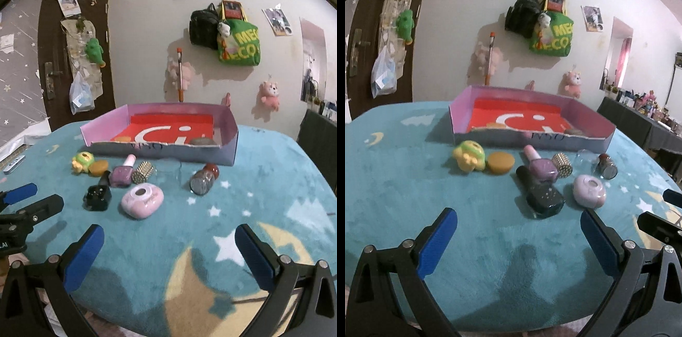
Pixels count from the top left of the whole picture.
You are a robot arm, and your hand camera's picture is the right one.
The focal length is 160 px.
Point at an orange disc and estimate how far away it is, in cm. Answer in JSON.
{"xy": [500, 162], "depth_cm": 21.2}
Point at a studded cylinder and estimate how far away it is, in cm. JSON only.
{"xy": [562, 165], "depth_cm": 21.8}
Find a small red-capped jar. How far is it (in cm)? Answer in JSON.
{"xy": [606, 166], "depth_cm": 23.6}
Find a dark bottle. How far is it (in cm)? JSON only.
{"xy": [540, 194], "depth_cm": 16.7}
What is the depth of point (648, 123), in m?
0.873
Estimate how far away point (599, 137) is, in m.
0.336
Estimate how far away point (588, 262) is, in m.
0.124
